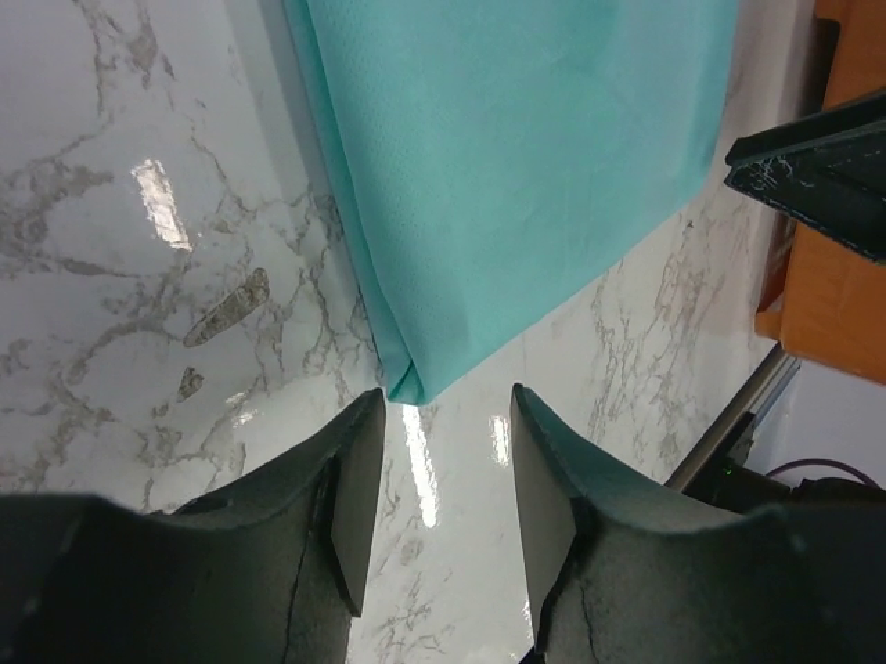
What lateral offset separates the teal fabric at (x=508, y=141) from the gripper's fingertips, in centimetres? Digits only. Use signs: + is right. 2.0
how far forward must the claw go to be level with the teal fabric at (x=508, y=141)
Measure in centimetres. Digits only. 7.3
